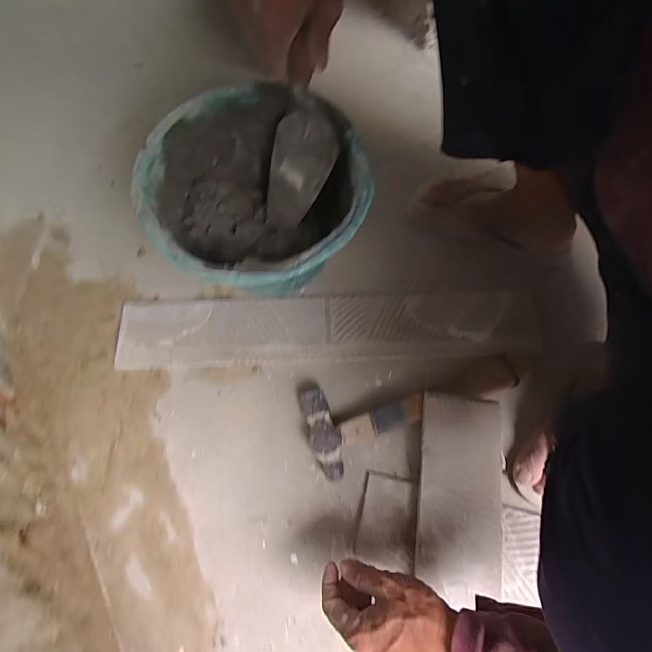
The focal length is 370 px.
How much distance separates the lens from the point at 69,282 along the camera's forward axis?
1.805ft

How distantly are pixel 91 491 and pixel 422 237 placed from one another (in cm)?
56.6

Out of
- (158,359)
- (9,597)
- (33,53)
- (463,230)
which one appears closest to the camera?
(9,597)

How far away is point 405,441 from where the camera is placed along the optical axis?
19.29 inches

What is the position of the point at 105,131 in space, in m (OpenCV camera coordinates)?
(-0.387, -0.341, 0.651)

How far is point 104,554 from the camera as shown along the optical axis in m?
0.44

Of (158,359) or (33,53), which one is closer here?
(158,359)

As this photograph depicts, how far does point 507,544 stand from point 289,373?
1.102ft

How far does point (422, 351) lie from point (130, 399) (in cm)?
40.5

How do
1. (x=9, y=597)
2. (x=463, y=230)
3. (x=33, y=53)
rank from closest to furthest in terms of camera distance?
(x=9, y=597) → (x=463, y=230) → (x=33, y=53)

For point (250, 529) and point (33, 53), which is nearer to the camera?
point (250, 529)

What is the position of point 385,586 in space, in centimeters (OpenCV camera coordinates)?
(5.4, 23.4, 33.2)

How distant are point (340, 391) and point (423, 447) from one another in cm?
12.9

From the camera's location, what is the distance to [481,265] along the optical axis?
548 mm

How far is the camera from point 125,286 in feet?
1.82

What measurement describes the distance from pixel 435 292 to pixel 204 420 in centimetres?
37.1

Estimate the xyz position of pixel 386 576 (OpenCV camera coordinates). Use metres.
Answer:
(0.056, 0.232, 0.342)

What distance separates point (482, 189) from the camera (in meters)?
0.57

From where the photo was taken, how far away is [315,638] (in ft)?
1.36

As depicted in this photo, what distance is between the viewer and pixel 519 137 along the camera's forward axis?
0.40 m

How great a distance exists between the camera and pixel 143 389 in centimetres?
50.4

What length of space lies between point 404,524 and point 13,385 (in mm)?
538

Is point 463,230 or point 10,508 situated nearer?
point 10,508
